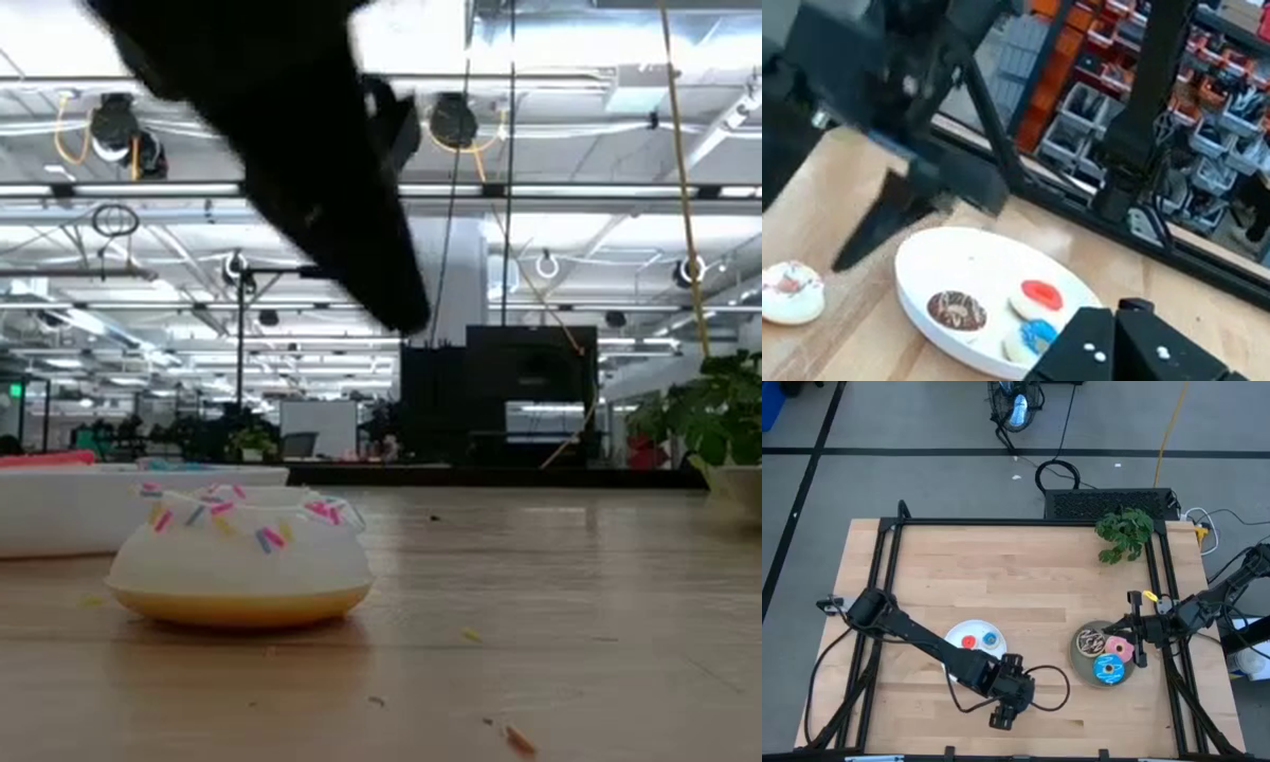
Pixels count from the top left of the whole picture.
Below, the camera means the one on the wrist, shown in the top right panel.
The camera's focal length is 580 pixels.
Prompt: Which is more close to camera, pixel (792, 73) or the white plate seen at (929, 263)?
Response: Pixel (792, 73)

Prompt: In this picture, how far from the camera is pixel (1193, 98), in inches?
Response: About 85 inches

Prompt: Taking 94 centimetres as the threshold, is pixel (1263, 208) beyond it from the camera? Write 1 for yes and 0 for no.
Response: 1

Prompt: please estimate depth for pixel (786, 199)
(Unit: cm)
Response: About 52 centimetres

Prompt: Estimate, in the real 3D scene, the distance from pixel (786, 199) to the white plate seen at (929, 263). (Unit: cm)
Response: About 14 centimetres

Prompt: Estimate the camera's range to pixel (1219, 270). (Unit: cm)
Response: About 75 centimetres

